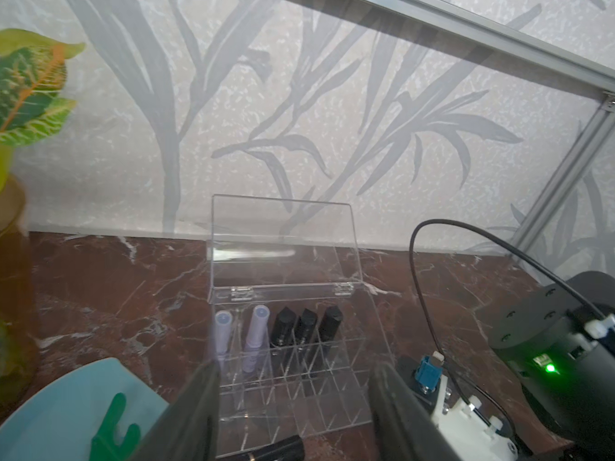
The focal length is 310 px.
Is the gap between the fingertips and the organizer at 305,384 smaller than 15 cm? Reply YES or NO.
NO.
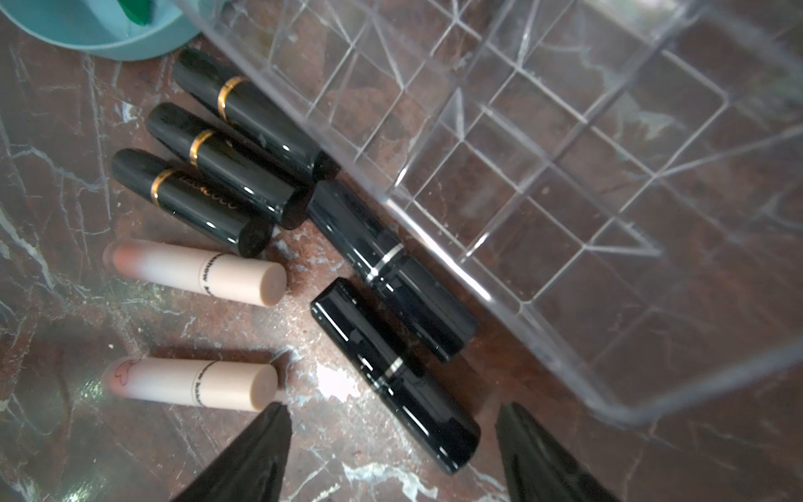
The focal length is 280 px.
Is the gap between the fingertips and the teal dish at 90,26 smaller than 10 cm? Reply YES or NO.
NO.
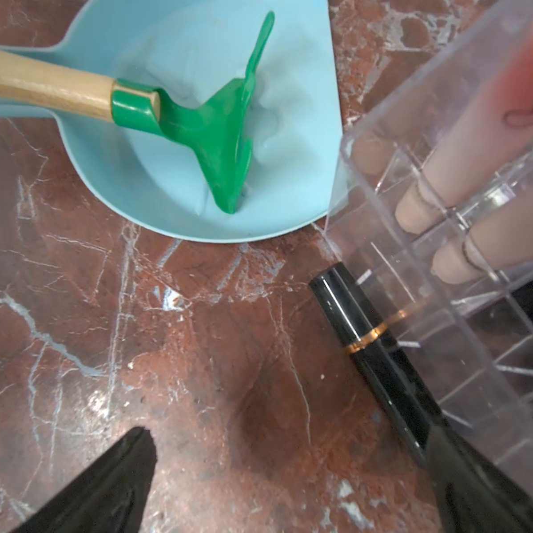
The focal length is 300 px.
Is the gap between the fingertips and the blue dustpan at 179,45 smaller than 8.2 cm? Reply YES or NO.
NO.
